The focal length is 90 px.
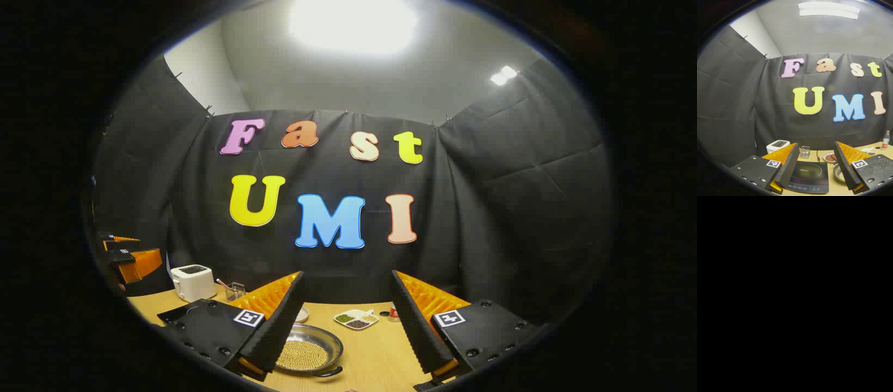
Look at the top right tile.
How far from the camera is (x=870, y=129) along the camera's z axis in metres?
0.64

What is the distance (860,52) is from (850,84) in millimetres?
1871

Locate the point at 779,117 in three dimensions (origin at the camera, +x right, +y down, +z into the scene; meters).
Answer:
(-0.187, 0.251, 0.971)

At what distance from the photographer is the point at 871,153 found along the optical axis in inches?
14.21

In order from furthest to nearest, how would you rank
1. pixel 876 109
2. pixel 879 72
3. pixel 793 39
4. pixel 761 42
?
pixel 793 39 > pixel 761 42 > pixel 879 72 > pixel 876 109

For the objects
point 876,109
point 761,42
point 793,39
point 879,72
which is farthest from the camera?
point 793,39

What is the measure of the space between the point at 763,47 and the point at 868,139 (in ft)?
8.71

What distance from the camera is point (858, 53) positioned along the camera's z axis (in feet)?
5.36

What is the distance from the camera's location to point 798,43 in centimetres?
199.8

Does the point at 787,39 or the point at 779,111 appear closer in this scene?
the point at 779,111

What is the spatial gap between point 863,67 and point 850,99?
578mm

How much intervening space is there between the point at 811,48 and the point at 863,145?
268.1cm

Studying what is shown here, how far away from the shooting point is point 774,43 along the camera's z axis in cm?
207.9

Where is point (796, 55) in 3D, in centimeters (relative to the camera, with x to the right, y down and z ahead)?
(-1.5, -74.7, 122.6)

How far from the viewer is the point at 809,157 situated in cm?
60.7

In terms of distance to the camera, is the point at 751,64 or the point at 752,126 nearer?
the point at 752,126

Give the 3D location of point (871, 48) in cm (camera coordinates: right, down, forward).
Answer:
(187.5, -159.1, 127.3)

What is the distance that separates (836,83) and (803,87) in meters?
0.39

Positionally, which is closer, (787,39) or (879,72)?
(879,72)

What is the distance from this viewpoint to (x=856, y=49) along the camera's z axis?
1.57m

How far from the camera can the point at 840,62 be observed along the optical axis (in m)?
0.94

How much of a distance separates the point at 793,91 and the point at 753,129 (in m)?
0.71

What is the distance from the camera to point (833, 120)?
81.4cm
